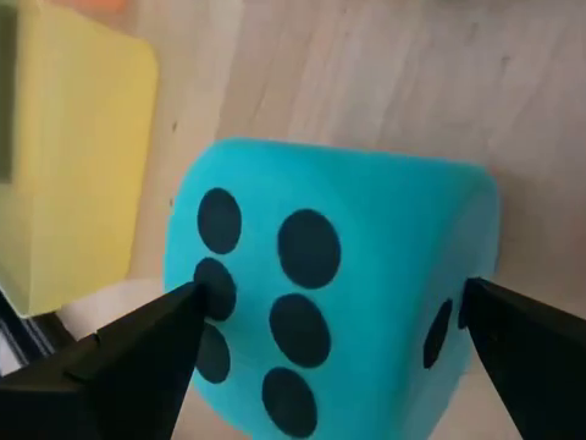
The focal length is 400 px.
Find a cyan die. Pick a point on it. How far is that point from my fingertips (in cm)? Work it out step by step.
Where the fingertips would meet: at (331, 293), depth ≈ 11.0 cm
Cyan die: at (336, 238), depth ≈ 8.2 cm
Ahead = object depth − fingertip depth = 8.2 − 11.0 = -2.8 cm
Right of the fingertips ≈ -0.2 cm
Down from the fingertips ≈ -1.6 cm
Total distance = √(ahead² + right² + down²) = √((-2.8)² + (-0.2)² + (-1.6)²) = 3.2 cm
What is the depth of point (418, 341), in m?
0.08
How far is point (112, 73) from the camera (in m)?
0.22
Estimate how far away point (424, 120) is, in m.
0.15
